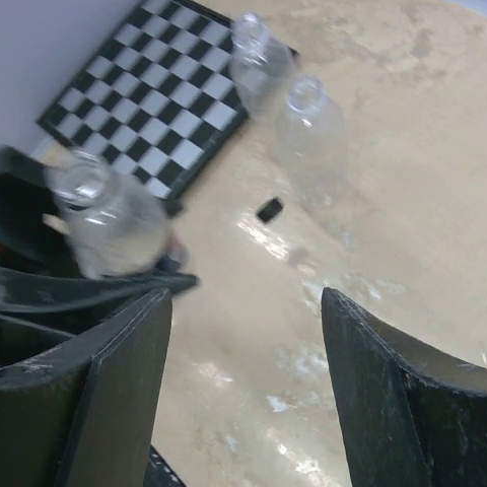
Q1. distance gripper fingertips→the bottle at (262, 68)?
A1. 30.9 centimetres

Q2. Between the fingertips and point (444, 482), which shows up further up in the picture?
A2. the fingertips

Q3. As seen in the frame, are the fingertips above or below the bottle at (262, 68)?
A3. below

